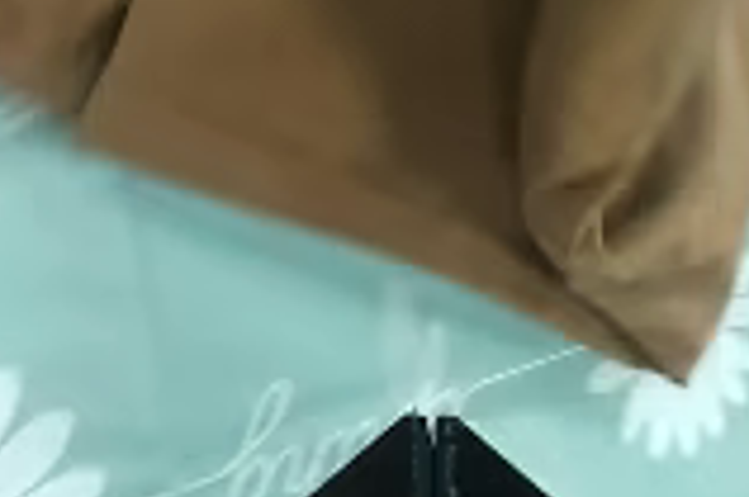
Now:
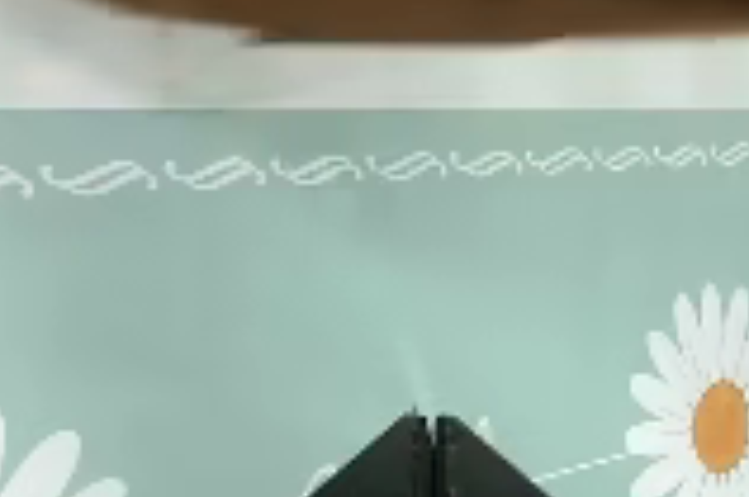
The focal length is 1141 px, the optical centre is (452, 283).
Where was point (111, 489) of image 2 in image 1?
[59, 421]
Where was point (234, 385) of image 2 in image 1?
[176, 309]
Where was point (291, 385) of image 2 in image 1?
[235, 305]
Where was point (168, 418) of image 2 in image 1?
[111, 348]
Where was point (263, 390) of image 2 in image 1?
[206, 312]
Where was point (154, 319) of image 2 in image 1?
[86, 249]
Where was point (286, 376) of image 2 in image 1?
[229, 296]
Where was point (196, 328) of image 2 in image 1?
[132, 256]
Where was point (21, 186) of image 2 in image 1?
out of view
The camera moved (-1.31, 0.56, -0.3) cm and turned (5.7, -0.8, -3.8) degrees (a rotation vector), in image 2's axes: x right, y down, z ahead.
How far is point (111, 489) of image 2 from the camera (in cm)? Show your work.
In image 1: (59, 421)
Lens distortion: small
Corrected for the turn = (59, 421) rotated by (-5.7, 0.8, 3.8) degrees = (58, 511)
Disparity in x = 58 - 111 = -53 px
Pixels from centre = 58 - 452 = -394 px
Depth = (focal length * move right - pixels from centre * move ahead) / disparity = (1141 * (-1.31) - (-394) * (-0.3)) / (-53) = (-1494.71 - 118.2) / (-53) = -1612.91 / (-53) = 30.4 cm
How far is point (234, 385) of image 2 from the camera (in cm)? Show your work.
In image 1: (176, 309)
Lens distortion: small
Corrected for the turn = (176, 309) rotated by (-5.7, 0.8, 3.8) degrees = (186, 405)
Disparity in x = 186 - 234 = -48 px
Pixels from centre = 186 - 452 = -266 px
Depth = (focal length * move right - pixels from centre * move ahead) / disparity = (1141 * (-1.31) - (-266) * (-0.3)) / (-48) = (-1494.71 - 79.8) / (-48) = -1574.51 / (-48) = 32.8 cm
